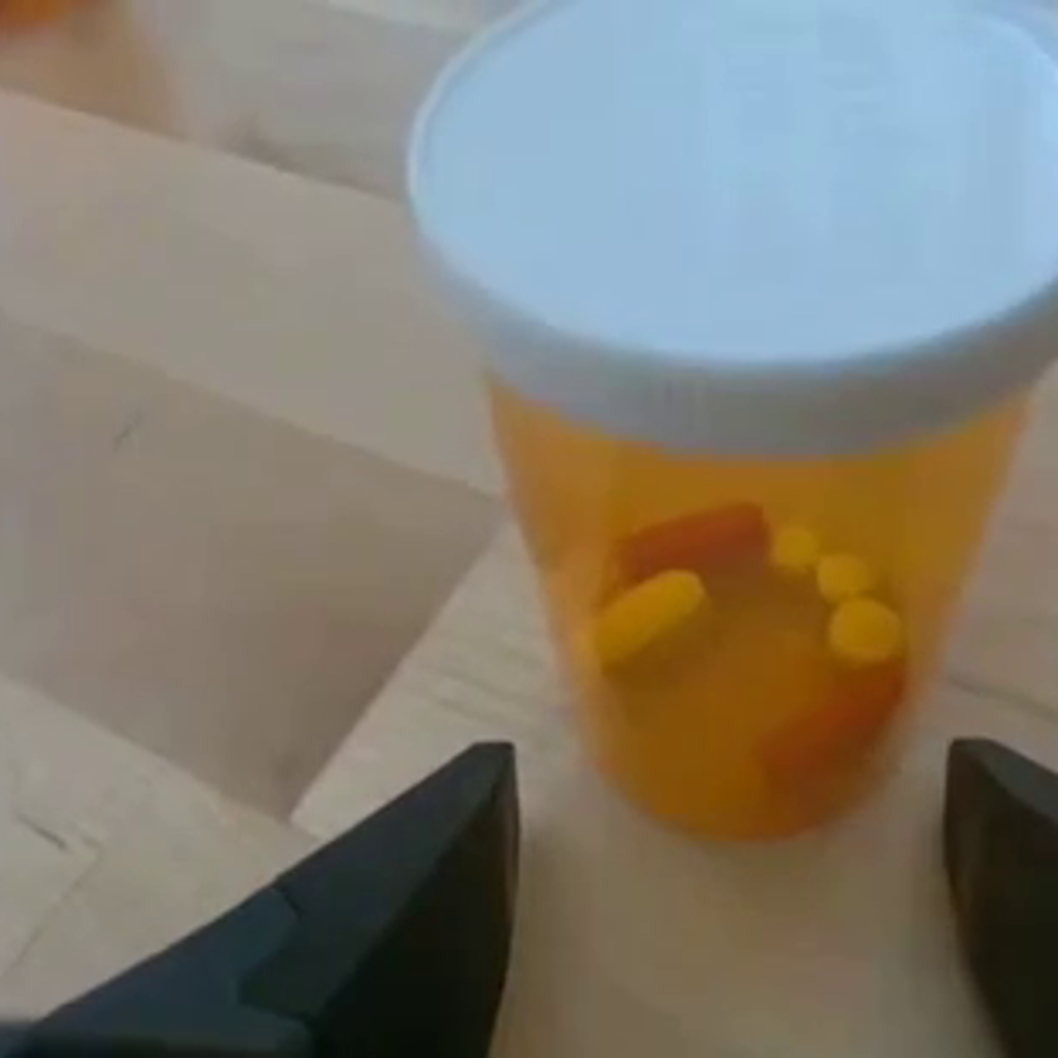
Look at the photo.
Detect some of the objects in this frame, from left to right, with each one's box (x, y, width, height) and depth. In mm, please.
- yellow pill: [583, 570, 126, 98], 79 mm
- red pill: [614, 502, 156, 81], 70 mm
- red pill: [760, 665, 145, 122], 95 mm
- yellow pill: [770, 526, 51, 50], 71 mm
- yellow pill: [817, 553, 61, 51], 75 mm
- yellow pill: [827, 597, 78, 71], 81 mm

